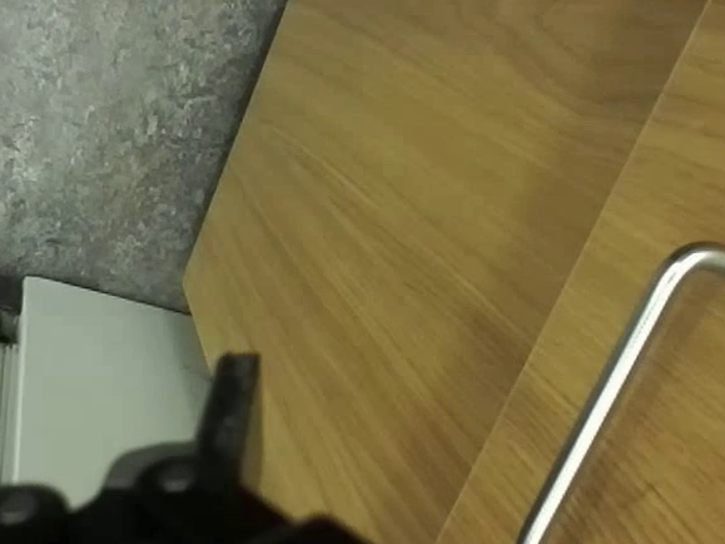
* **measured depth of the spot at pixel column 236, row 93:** 947 mm
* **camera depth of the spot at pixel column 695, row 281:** 267 mm
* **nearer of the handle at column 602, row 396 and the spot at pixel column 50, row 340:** the handle at column 602, row 396
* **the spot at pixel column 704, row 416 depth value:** 251 mm
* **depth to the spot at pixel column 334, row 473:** 464 mm
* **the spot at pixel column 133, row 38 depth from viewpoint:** 898 mm
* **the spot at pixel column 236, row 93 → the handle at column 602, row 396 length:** 753 mm
